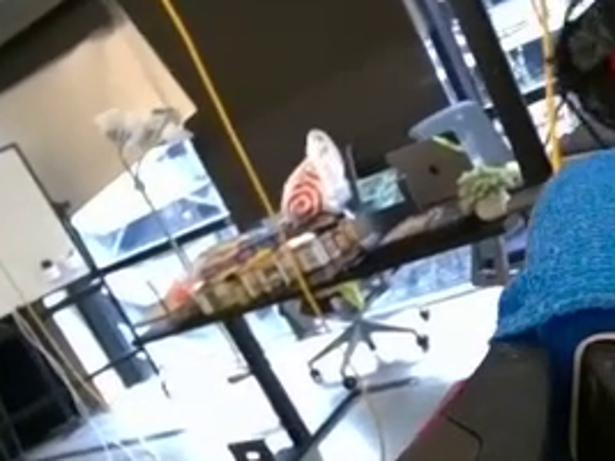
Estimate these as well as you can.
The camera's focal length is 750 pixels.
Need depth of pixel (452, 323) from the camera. 364.5 cm
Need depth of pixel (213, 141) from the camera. 417.4 cm
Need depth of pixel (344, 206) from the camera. 341.0 cm
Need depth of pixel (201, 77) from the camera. 404.8 cm
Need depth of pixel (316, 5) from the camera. 349.7 cm
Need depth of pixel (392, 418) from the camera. 306.3 cm
